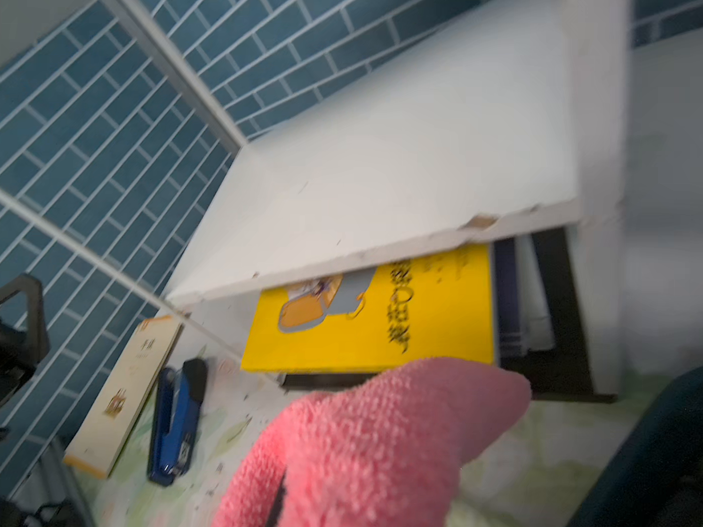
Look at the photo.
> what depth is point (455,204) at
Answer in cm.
15.7 centimeters
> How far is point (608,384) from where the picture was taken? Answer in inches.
8.9 inches
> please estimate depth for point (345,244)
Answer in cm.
18.0 centimeters
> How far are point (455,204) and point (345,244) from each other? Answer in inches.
2.2 inches
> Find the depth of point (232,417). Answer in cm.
39.0 centimeters
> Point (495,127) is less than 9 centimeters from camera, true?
no
